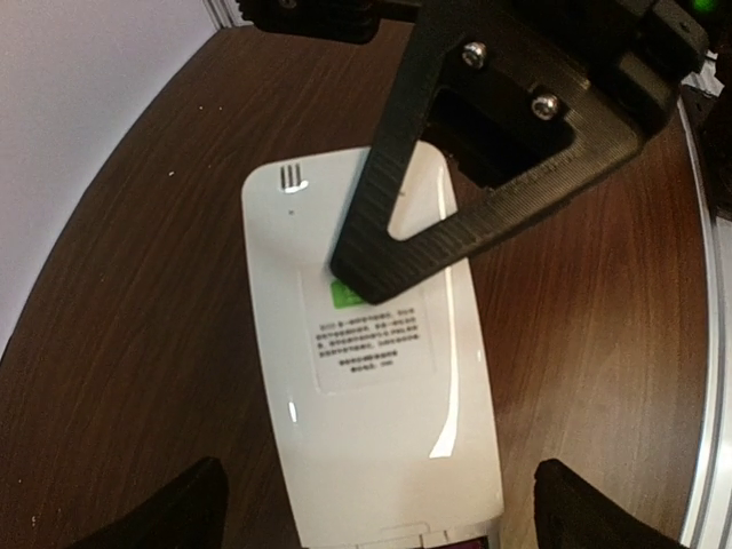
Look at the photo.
[request] Which is the far one, point (232, 220) or point (311, 359)? Use a full sentence.
[reply] Of point (232, 220) and point (311, 359), the one farther from the camera is point (232, 220).
[request] Camera distance of point (622, 31) (cm)? No need to be exact. Use a full sentence.
[reply] The camera is separated from point (622, 31) by 6 centimetres.
[request] i need the depth for point (528, 50)
Give it in cm. No need to be exact. Use a full sentence.
[reply] The distance from the camera to point (528, 50) is 8 centimetres.
[request] Straight-line distance, point (542, 423) to point (622, 31) (cm)? No need to be exact. Use a full sentence.
[reply] The distance of point (542, 423) from point (622, 31) is about 22 centimetres.
[request] I'd like the distance from the camera to point (404, 208). Give it in cm. No need to be exact. Use a full sentence.
[reply] The distance from the camera to point (404, 208) is 9 centimetres.
[request] Find which of point (542, 423) and point (543, 525) lies farther from the camera. Use a full sentence.
[reply] In terms of distance to the camera, between point (542, 423) and point (543, 525) the larger belongs to point (542, 423).
